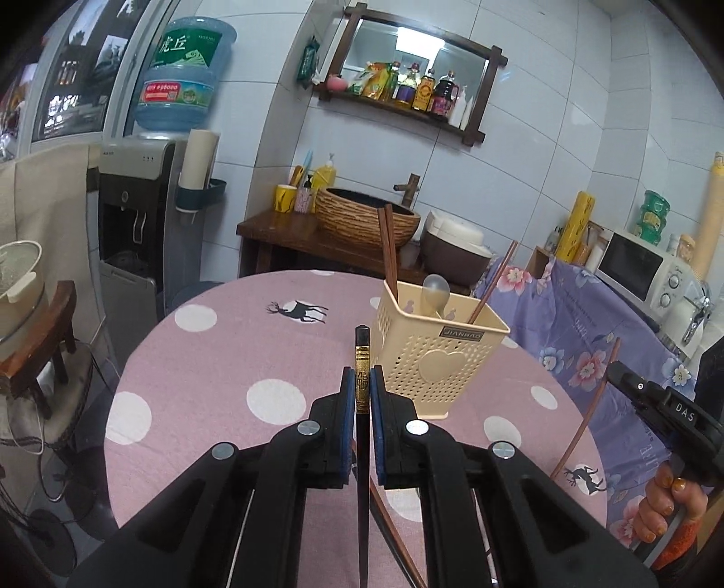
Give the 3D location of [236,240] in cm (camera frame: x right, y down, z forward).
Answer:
(-44.2, -22.1, 88.8)

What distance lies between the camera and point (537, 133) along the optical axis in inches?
37.83

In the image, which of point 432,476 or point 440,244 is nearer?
point 432,476

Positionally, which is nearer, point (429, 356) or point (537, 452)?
point (429, 356)

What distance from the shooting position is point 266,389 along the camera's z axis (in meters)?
0.308

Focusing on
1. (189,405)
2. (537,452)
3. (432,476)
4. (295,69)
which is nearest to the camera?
(432,476)

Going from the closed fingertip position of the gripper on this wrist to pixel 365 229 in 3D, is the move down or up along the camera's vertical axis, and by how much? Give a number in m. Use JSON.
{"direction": "up", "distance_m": 0.260}

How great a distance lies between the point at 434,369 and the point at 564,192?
141.4 cm

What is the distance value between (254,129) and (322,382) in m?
0.807

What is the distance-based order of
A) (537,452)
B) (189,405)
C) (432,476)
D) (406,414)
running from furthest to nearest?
(537,452) → (189,405) → (406,414) → (432,476)

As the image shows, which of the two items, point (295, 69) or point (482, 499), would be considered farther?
point (295, 69)

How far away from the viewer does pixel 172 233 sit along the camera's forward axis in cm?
66.9

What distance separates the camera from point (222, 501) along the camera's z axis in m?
0.047

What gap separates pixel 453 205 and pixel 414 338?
1109mm

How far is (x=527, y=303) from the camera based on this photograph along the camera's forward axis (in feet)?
2.719

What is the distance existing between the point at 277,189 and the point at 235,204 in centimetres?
24.6

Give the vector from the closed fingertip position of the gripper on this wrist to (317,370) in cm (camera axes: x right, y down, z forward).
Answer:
(-6.1, 5.6, 23.3)

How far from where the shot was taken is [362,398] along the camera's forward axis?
0.106m

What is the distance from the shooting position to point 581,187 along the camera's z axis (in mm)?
1048

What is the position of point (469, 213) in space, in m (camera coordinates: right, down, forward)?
(0.501, -0.421, 1.191)

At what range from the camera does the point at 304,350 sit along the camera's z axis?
1.286 feet

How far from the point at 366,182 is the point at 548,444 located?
1160 mm

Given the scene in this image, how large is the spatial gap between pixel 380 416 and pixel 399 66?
129.7 centimetres

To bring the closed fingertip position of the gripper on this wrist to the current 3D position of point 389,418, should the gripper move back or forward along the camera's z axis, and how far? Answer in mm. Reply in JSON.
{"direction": "back", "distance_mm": 48}

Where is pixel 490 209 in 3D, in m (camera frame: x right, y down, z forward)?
(0.611, -0.449, 1.173)

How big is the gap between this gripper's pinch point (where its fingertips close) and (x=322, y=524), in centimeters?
17.4

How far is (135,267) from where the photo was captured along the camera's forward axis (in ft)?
2.165
